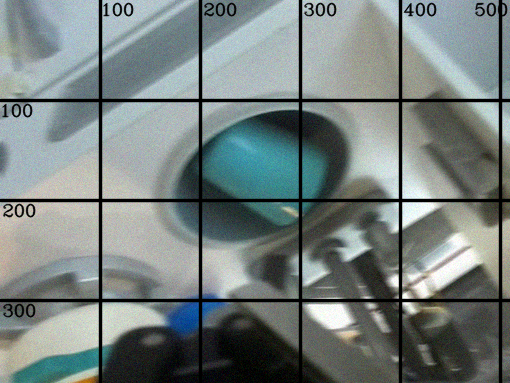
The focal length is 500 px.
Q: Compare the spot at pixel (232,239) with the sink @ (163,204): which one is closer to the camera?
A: the sink @ (163,204)
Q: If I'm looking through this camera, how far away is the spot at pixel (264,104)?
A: 33.0 cm
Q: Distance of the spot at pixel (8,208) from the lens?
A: 32.9 cm
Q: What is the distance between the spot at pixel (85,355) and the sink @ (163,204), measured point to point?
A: 11.0 cm
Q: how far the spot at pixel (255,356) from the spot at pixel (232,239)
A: 32.9 cm
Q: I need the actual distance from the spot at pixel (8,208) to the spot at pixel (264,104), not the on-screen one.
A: 16.8 cm
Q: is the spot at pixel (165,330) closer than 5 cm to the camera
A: no
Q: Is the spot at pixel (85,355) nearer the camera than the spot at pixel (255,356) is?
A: no
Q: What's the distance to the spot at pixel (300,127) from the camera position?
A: 38.5 cm
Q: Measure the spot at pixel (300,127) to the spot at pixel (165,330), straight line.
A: 29.2 cm
